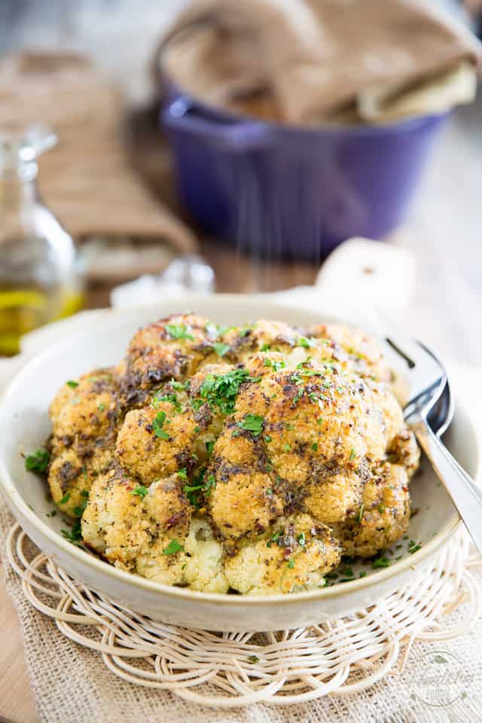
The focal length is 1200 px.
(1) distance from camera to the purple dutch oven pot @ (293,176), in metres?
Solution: 0.995
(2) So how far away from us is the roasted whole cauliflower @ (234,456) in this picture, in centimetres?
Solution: 62.7
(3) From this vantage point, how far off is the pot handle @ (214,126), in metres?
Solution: 0.973
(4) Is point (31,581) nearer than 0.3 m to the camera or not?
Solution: No
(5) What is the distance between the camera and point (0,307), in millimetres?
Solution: 961
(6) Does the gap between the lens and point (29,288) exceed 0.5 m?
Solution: Yes
